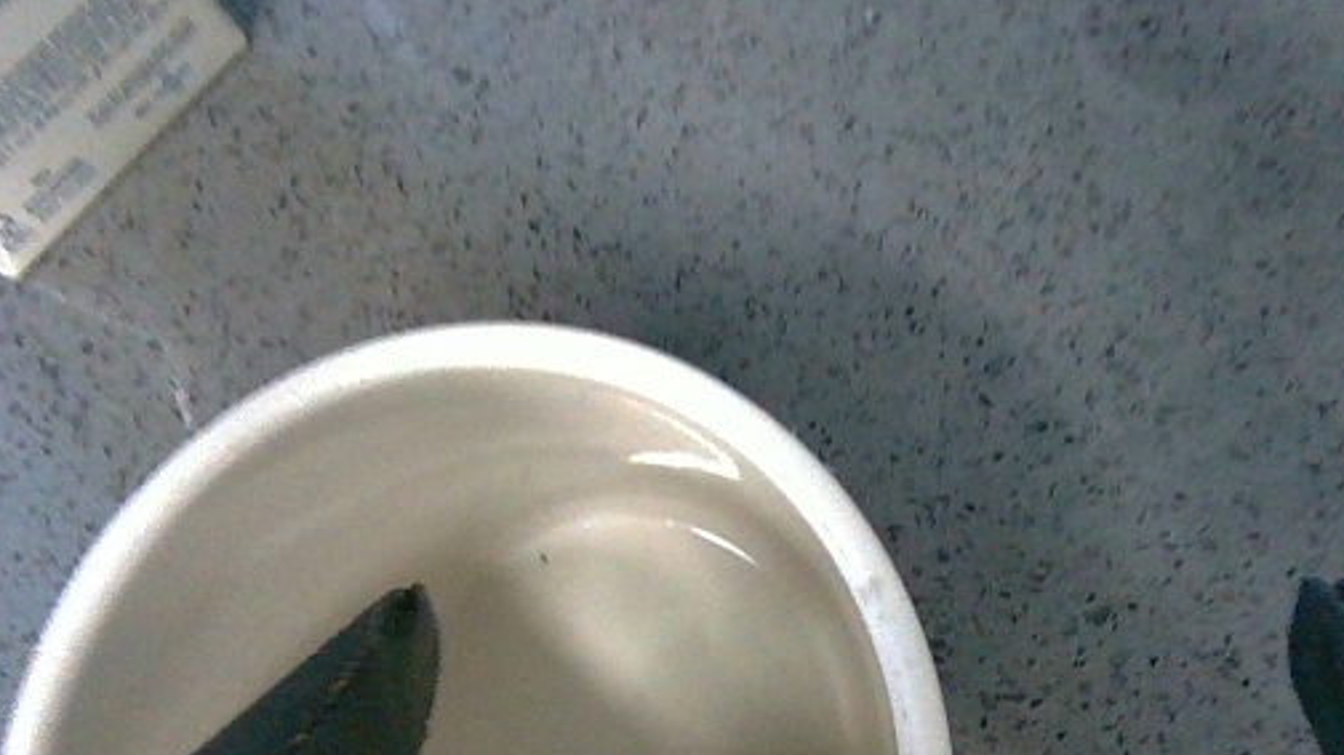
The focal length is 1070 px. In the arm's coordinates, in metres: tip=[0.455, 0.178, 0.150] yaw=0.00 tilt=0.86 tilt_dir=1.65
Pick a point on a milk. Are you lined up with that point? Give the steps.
Milk: at (25, 14)
Where the gripper would land if it went straight down: (828, 618)
Error right in the image ≈ -0.140 m
Error up in the image ≈ 0.107 m
Image right, in the arm's axes = (cos(yaw), sin(yaw)) = (cos(0.00), sin(0.00)) = (1.000, 0.000)
Image up, in the arm's axes = (-sin(yaw), cos(yaw)) = (0.000, 1.000)
Move = error right × image right + error up × image up = -0.140 × (1.000, 0.000) + 0.107 × (0.000, 1.000) = (-0.140, 0.107) m
Goal = tip + move = (0.455, 0.178) + (-0.140, 0.107) = (0.315, 0.285) m
Distance to move = √((-0.140)² + 0.107²) = 0.176 m
Lined up (within 0.02 m)? 0.176 ≥ 0.02, so no
